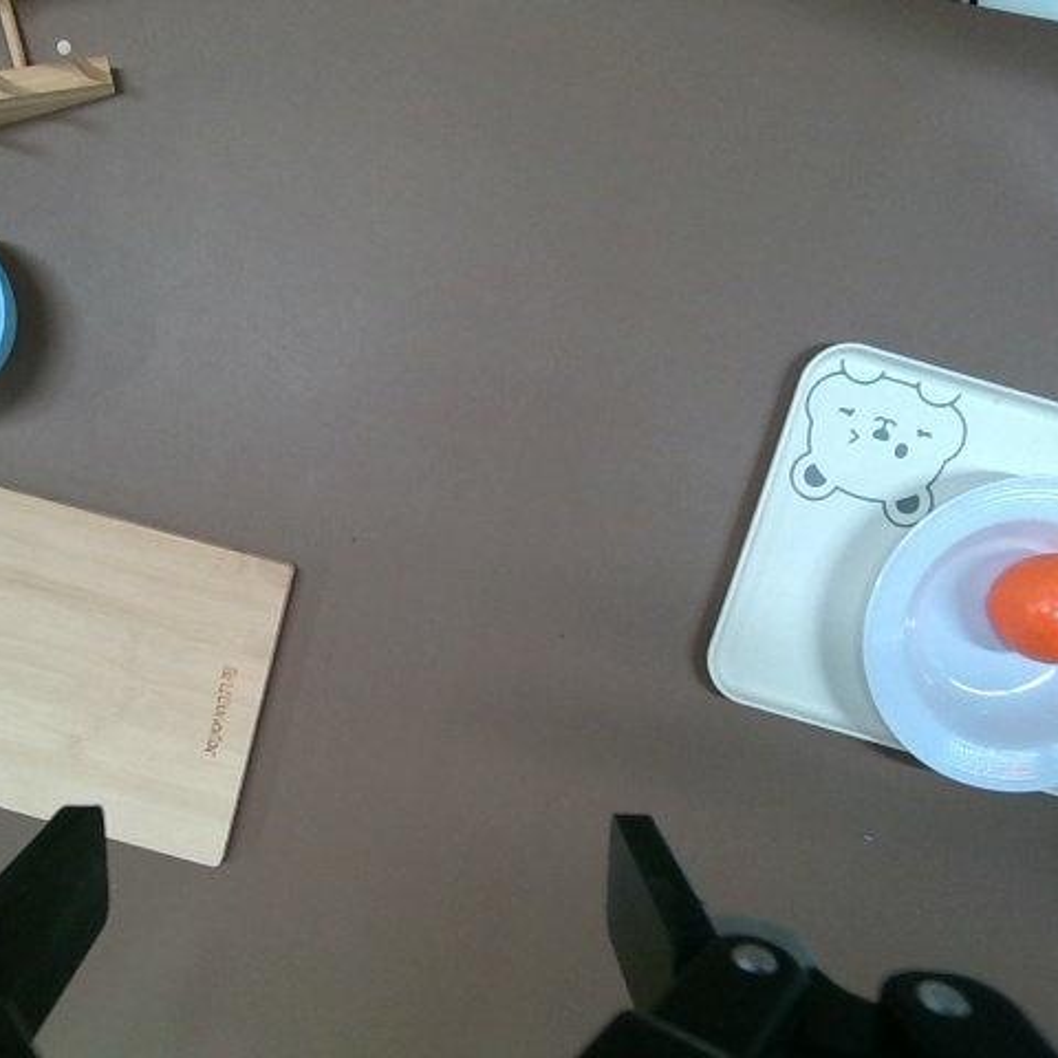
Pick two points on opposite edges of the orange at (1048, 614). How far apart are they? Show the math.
Real size: about 7.1 cm
Edge pixels: (1048, 554), (1048, 660)
Size in pixels = 660 - 554 = 106 px
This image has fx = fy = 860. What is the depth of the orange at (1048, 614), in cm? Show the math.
Depth = focal length * real size / size in pixels = 860 * 7.1 / 106 = 57.6 cm
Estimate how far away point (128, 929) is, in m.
0.665
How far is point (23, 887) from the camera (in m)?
0.123
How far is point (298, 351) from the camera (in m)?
0.613
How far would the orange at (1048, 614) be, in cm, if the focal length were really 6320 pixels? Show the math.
Depth = focal length * real size / size in pixels = 6320 * 7.1 / 106 = 423.3 cm
